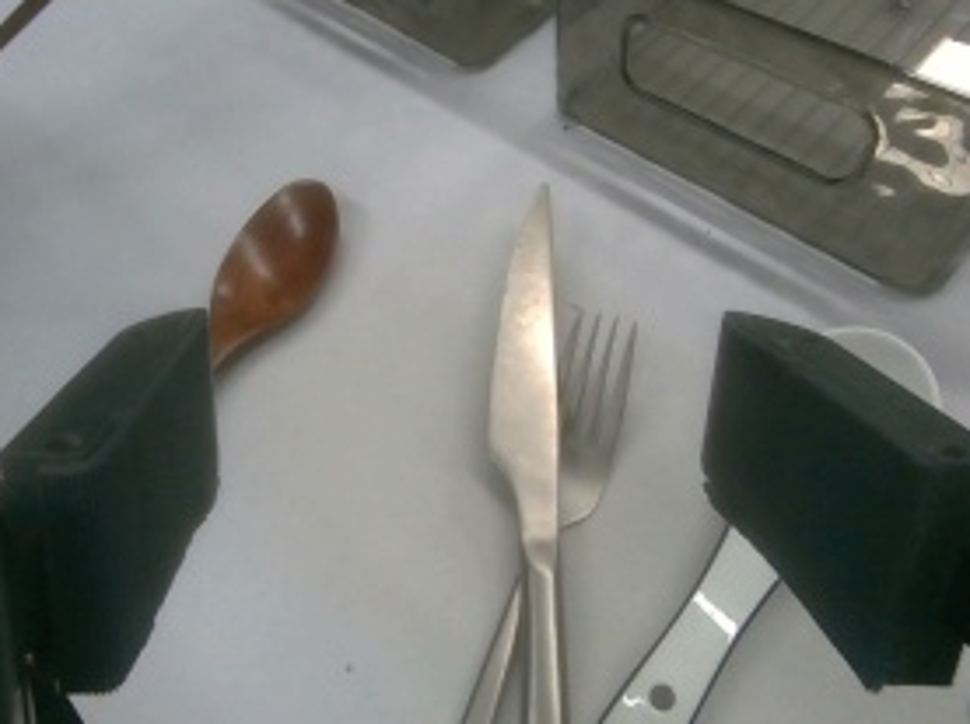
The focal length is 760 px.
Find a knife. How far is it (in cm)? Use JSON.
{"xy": [523, 382], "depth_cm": 23.0}
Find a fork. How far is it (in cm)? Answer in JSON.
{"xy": [590, 386], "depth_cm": 24.3}
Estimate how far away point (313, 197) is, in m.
0.284
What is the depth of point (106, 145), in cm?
35.0
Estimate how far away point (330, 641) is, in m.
0.214
